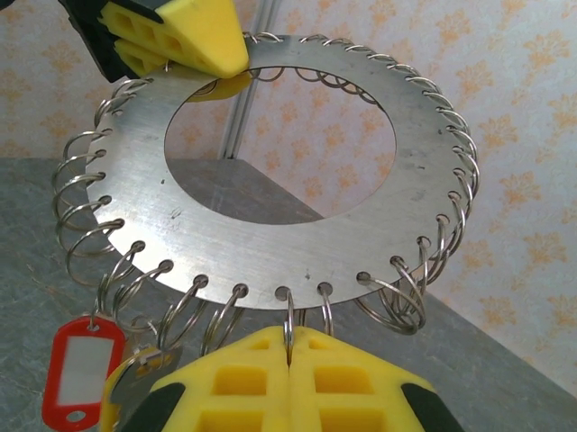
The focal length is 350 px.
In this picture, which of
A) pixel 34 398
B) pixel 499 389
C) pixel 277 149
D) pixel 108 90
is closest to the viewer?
pixel 34 398

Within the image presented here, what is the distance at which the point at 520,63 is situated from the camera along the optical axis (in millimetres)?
518

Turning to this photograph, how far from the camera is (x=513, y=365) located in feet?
1.679

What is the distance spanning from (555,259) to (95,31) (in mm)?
608

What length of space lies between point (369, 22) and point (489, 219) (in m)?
0.428

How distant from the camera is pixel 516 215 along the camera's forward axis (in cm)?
53.8

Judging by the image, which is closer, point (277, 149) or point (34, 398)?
point (34, 398)

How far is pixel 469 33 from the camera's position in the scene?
22.05 inches

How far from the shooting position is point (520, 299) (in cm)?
54.1

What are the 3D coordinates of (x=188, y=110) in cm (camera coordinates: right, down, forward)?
(-24.4, -24.3, 82.9)

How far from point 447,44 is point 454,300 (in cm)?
43.4

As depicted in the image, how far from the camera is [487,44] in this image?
1.787 feet

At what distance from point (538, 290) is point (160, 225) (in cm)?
59.6

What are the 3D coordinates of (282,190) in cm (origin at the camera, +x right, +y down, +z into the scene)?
(-2.2, -5.3, 82.3)

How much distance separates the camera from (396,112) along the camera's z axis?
140 mm

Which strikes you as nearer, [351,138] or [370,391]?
[370,391]

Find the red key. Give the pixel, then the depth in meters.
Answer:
(83, 371), 0.122 meters

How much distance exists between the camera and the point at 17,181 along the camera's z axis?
516 millimetres
